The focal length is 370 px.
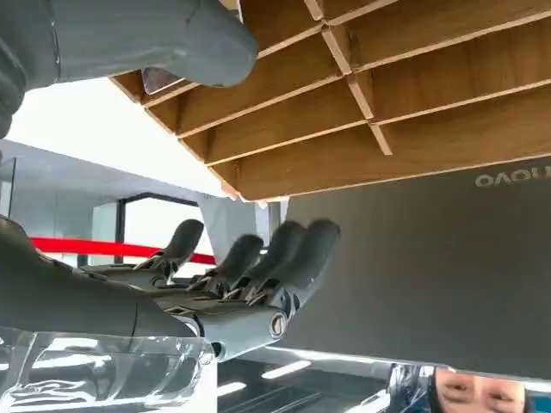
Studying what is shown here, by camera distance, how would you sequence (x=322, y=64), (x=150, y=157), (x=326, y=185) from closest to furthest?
(x=322, y=64) → (x=326, y=185) → (x=150, y=157)

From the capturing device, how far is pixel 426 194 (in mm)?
267

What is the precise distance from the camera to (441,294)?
0.23 m

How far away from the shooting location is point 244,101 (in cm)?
17.7

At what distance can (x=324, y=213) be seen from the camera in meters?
0.31

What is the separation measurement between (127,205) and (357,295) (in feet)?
12.59

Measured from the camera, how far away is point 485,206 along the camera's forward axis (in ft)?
0.79

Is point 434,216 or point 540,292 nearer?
point 540,292

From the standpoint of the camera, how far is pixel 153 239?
387.5 cm

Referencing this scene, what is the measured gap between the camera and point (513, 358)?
0.19m

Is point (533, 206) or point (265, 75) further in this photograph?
point (533, 206)

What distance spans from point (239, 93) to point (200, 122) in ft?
0.09

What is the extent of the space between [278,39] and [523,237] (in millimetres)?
181

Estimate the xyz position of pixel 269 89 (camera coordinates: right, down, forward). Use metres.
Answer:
(-0.003, -0.053, 0.169)

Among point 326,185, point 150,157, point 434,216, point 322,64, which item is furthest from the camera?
point 150,157

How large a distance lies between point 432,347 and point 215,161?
0.16 meters

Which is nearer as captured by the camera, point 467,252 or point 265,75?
point 265,75

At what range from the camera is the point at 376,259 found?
0.862ft

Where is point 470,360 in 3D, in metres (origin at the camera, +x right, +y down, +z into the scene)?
(0.104, 0.083, 0.203)

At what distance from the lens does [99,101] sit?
352 mm

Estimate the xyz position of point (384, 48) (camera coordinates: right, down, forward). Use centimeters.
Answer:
(4.0, -5.9, 14.1)

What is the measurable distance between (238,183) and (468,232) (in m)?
0.15

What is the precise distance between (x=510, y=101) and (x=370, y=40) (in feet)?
0.23
